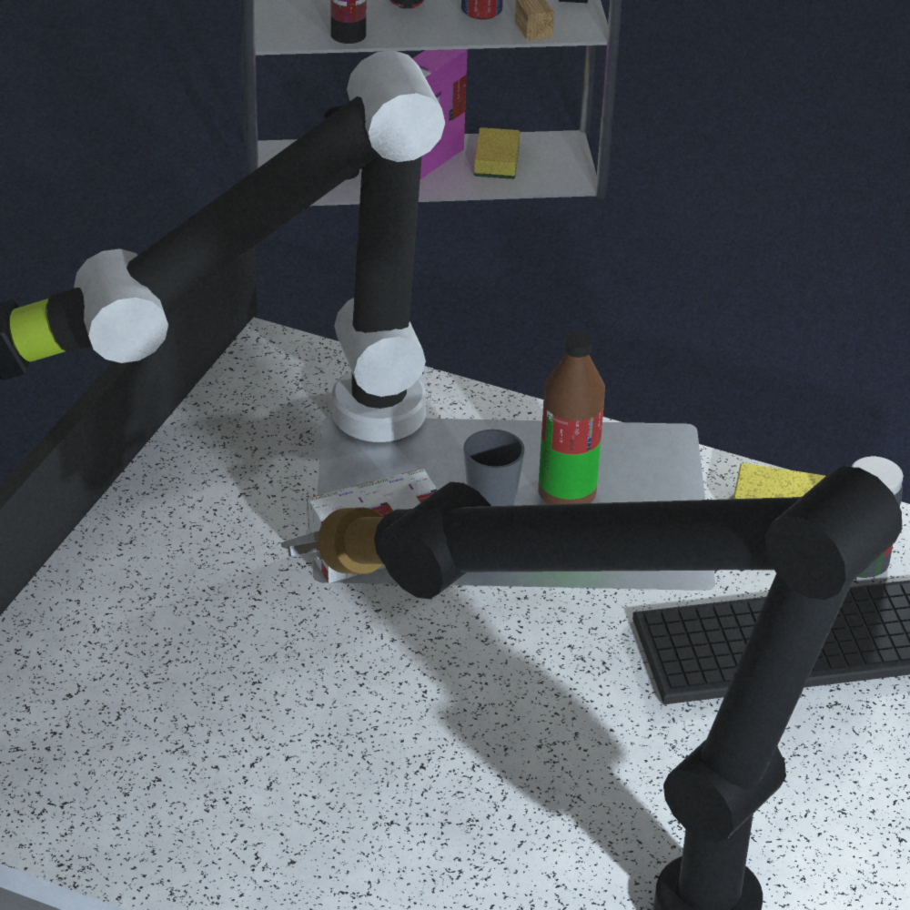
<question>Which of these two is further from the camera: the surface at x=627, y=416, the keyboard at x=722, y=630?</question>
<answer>The surface at x=627, y=416.</answer>
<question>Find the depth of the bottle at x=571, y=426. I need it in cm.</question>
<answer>About 273 cm.</answer>
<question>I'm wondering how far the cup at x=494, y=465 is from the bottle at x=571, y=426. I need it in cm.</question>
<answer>About 10 cm.</answer>
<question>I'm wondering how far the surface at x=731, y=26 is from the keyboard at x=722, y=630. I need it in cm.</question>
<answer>About 249 cm.</answer>
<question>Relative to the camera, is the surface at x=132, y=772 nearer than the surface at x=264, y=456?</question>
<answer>Yep.</answer>
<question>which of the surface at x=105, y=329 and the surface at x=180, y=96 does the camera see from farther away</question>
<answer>The surface at x=180, y=96.</answer>
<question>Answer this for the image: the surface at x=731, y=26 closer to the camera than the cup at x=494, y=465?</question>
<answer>Nope.</answer>
